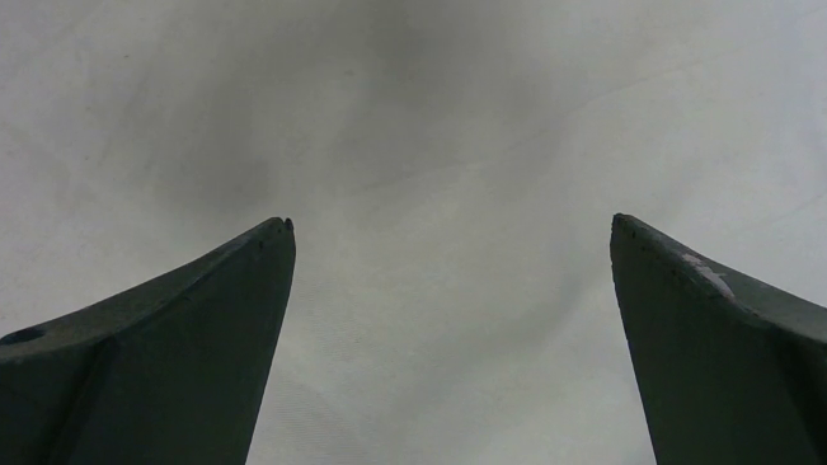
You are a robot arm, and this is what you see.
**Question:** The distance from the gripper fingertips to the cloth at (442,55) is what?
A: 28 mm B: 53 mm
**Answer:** B

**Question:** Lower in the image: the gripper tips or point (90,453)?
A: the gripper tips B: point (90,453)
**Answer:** B

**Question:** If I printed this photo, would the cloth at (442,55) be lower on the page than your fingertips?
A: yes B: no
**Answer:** B

